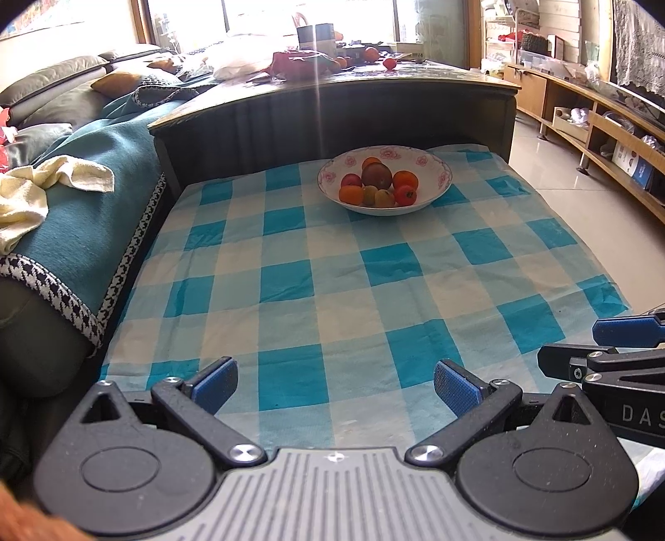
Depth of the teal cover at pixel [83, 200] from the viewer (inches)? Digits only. 10
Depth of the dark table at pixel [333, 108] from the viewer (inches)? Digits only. 16
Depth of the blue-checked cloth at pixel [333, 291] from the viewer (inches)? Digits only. 12
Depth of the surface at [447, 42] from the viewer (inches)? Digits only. 77
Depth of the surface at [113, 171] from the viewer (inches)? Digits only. 12
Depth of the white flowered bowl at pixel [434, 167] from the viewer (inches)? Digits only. 15
